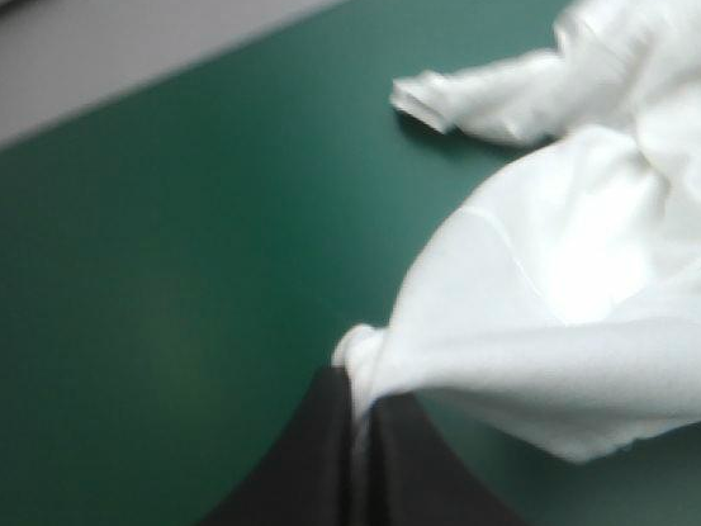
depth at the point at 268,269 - 43.5 centimeters
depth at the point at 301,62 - 49.0 centimeters
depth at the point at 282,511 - 7.2 centimeters
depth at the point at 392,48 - 47.4 centimeters
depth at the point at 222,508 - 7.3 centimeters
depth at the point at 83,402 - 43.3 centimeters
